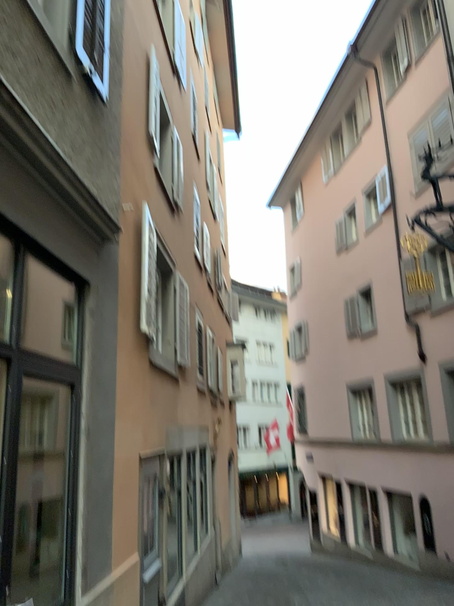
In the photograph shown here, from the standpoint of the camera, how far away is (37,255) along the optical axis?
122 inches

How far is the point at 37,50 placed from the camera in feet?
10.4

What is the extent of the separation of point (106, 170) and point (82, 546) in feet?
9.83

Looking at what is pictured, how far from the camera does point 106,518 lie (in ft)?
13.1

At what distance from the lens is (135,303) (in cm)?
494

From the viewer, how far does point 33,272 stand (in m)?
3.06

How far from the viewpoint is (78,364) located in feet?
12.0

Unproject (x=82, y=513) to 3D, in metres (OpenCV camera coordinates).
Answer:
(-1.02, 1.49, 3.56)

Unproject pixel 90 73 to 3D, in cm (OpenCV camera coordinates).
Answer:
(-112, -184, 410)

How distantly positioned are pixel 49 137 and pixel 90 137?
941 millimetres

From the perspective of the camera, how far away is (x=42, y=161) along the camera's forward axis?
3.01m

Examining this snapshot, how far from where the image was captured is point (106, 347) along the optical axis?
4.15 metres

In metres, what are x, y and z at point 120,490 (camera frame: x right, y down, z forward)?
(-0.91, 1.61, 4.32)

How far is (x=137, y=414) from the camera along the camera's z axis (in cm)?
487
